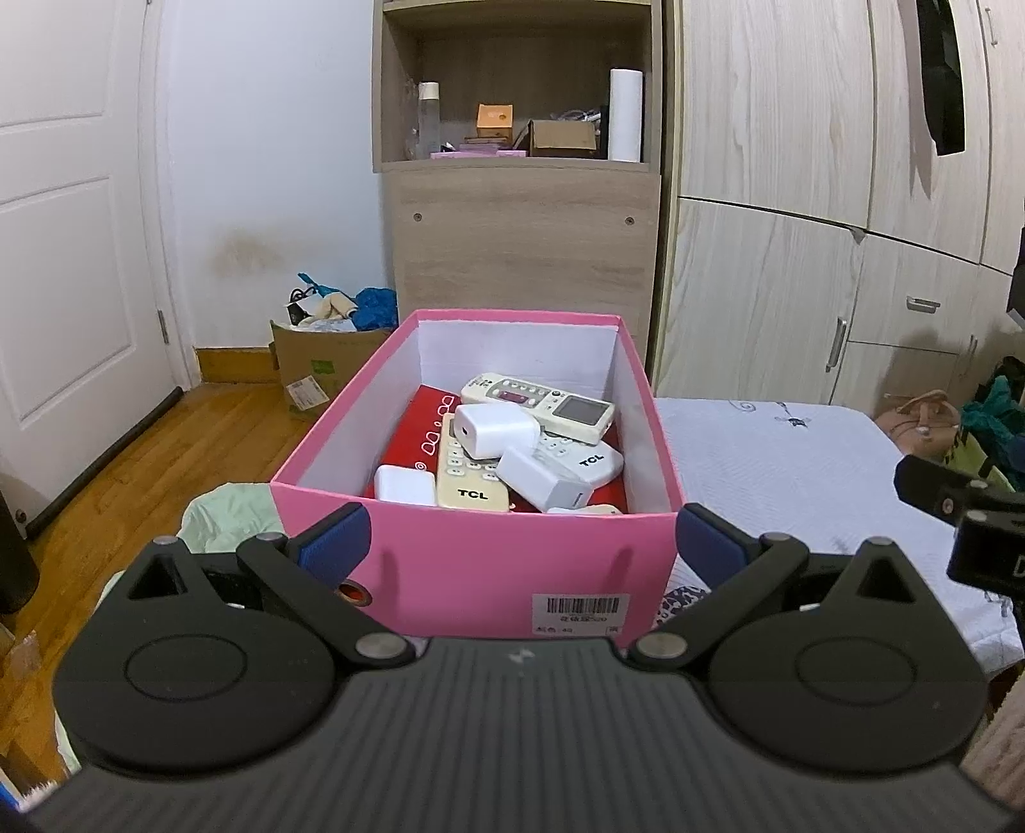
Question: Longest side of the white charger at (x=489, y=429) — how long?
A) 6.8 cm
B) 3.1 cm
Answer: A

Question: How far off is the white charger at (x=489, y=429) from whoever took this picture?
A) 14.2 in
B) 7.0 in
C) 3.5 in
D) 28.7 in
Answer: A

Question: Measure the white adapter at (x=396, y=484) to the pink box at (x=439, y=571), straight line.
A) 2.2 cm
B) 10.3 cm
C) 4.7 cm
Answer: B

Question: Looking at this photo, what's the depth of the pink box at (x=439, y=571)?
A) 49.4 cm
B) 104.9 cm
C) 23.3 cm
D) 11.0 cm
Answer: C

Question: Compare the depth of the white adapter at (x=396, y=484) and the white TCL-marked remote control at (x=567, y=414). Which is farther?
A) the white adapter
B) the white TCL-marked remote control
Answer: B

